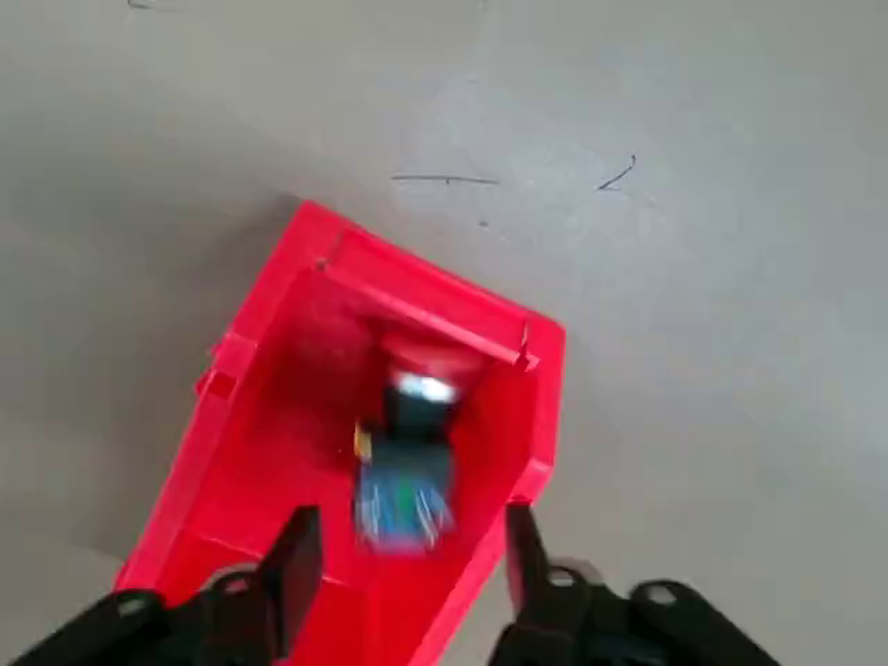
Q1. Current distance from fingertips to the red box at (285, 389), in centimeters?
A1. I estimate 10.5 centimeters.

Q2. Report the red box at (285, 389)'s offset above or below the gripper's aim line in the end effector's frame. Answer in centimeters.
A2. Go 2.2 centimeters up.

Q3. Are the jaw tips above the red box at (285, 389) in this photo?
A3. No.

